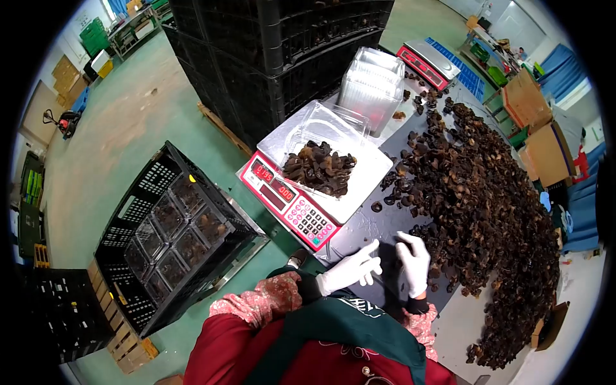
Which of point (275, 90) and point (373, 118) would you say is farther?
point (373, 118)

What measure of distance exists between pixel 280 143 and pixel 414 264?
428mm

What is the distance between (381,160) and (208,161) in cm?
131.0

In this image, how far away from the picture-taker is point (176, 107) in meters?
1.401

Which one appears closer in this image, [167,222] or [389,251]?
[389,251]

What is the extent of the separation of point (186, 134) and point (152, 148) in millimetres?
380

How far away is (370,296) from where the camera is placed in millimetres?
510

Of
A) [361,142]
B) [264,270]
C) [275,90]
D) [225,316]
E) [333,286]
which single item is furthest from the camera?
[264,270]

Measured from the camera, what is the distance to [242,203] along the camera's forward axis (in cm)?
133.9

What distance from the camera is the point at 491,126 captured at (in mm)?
699

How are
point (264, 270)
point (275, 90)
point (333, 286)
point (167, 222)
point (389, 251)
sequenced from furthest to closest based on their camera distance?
point (264, 270), point (167, 222), point (389, 251), point (275, 90), point (333, 286)

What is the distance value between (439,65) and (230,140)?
57.97 inches

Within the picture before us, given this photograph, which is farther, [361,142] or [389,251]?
[389,251]

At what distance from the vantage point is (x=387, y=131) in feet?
2.042

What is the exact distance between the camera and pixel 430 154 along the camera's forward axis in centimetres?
56.0

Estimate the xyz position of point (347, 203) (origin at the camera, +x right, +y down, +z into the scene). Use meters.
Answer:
(0.085, 0.006, 0.455)

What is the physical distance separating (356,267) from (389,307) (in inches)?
10.99

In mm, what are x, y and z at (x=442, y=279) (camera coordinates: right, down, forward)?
(443, 266, 518)

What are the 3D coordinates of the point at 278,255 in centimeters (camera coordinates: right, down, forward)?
(-21.8, 36.0, 124.6)

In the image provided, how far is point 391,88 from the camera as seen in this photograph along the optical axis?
1.661 ft

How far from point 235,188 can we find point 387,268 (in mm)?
1188

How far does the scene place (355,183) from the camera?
0.459 meters

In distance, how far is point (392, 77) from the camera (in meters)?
0.521
